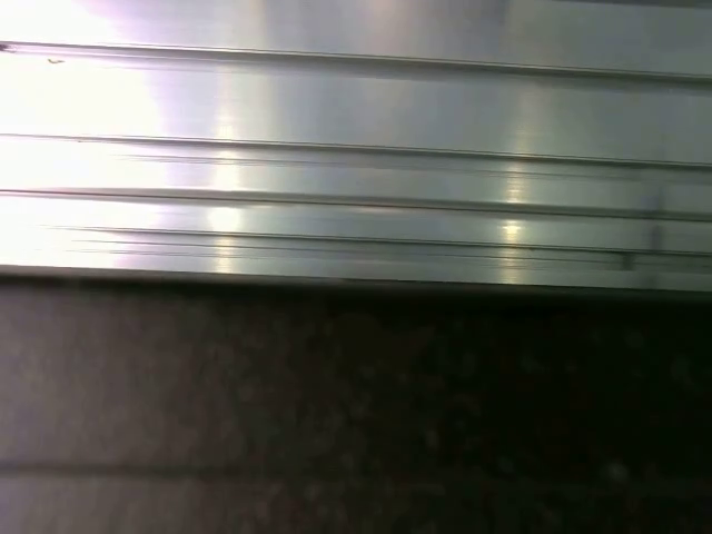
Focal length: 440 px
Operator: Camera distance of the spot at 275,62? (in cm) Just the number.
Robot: 19
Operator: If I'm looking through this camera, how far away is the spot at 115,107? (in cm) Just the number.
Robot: 20
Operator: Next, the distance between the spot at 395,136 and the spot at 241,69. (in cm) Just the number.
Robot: 7
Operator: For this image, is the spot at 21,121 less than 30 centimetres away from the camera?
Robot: yes
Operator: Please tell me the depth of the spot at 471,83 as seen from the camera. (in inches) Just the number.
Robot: 8
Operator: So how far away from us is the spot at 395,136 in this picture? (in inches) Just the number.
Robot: 8
